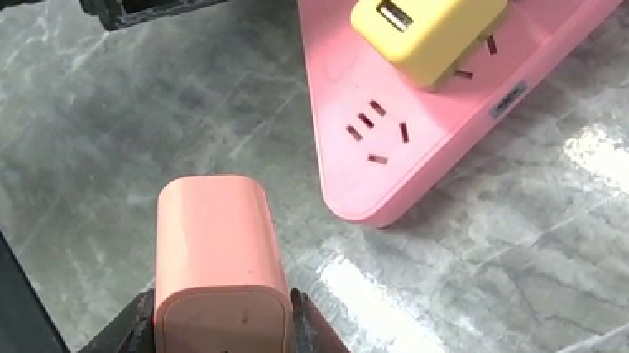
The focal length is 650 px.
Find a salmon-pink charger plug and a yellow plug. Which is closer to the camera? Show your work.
Salmon-pink charger plug: at (220, 304), depth ≈ 12.3 cm
Yellow plug: at (431, 0), depth ≈ 18.9 cm
Comparison: 12.3 < 18.9
Closer to the camera: salmon-pink charger plug
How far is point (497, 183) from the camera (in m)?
0.246
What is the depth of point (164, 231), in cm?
14.2
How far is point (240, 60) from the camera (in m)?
0.336
